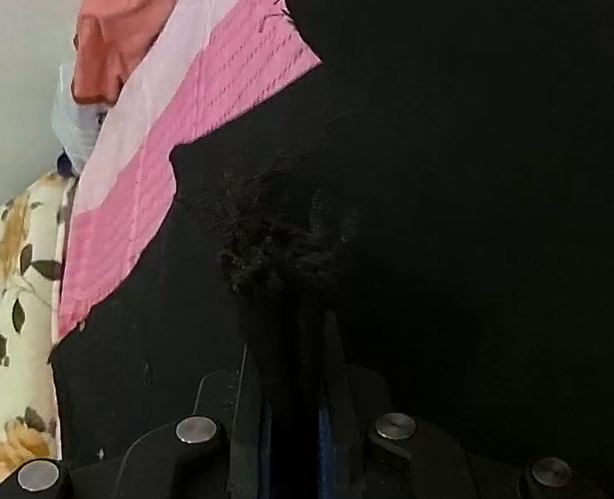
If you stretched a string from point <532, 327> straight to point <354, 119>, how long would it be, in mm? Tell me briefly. Straight-line distance, point <532, 327> to point <354, 119>: 88 mm.
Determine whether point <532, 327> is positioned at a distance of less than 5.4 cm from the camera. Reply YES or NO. NO
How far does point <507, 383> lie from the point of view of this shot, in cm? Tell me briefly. From where the picture was taken, point <507, 383> is about 10.9 cm away.
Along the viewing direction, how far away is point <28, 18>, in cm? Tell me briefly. The distance from the camera to point <28, 18> is 63.8 cm.
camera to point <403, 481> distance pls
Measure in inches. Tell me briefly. The z-distance from the camera to point <403, 481> is 2.9 in.
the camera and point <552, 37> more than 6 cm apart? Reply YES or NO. YES
